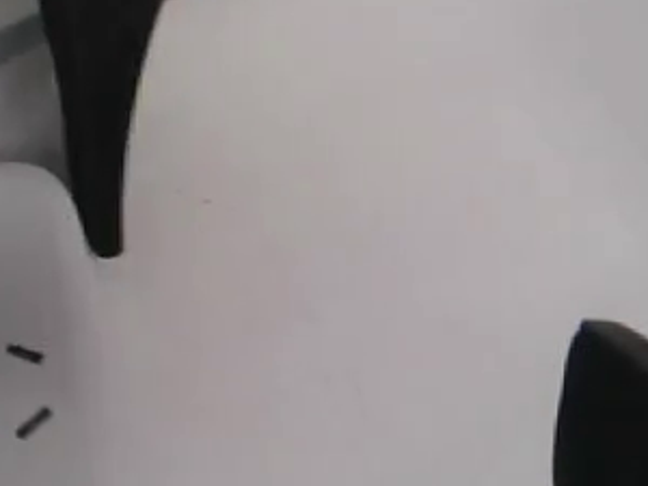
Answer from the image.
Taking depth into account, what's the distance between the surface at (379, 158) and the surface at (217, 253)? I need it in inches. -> 1.9 in
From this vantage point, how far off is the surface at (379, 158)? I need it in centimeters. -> 26.8 cm
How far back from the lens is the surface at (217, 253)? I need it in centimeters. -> 25.3 cm
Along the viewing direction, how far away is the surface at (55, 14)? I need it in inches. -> 8.0 in
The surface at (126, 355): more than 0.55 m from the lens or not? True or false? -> false
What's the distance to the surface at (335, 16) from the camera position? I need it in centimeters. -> 28.1 cm
